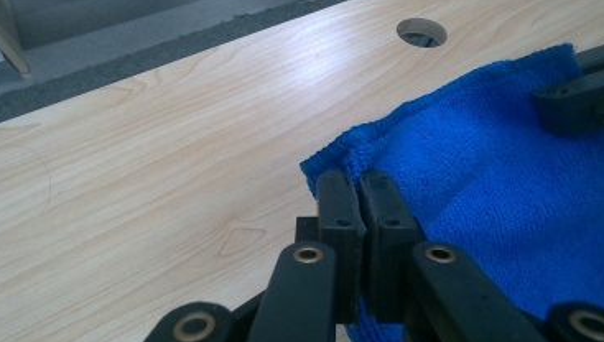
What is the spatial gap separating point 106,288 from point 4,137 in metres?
0.155

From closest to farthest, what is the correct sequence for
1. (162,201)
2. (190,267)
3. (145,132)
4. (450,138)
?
1. (450,138)
2. (190,267)
3. (162,201)
4. (145,132)

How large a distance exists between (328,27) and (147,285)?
0.908ft

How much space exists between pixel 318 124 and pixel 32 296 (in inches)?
8.15

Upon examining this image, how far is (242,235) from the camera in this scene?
22.1 centimetres

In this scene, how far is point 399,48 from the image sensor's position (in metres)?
0.331

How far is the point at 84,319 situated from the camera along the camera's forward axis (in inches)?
7.58

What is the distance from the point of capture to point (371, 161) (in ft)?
0.353

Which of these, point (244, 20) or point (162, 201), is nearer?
point (162, 201)

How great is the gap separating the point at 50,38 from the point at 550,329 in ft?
5.343

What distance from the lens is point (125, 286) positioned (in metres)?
0.203

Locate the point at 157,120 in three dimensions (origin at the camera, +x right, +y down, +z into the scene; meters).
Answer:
(-0.110, -0.038, 0.277)

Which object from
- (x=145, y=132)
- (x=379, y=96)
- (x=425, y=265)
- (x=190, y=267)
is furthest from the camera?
(x=379, y=96)

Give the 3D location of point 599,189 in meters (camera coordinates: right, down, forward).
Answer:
(0.120, 0.008, 0.138)

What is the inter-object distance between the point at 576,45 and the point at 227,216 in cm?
36.4

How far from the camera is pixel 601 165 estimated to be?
0.462 ft

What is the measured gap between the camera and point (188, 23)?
1351mm

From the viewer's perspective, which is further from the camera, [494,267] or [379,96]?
[379,96]

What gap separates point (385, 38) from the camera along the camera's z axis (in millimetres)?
340

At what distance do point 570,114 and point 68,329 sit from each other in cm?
24.8

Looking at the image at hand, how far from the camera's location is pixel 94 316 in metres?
0.194

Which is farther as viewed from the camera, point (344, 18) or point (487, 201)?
point (344, 18)

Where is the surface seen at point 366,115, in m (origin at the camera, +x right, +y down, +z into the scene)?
(0.051, -0.043, 0.280)
